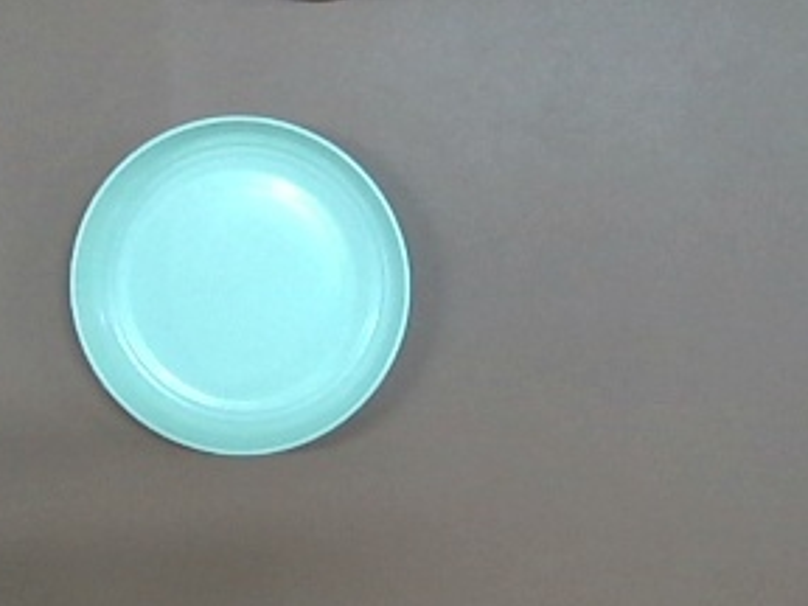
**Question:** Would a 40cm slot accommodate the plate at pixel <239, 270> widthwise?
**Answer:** Yep.

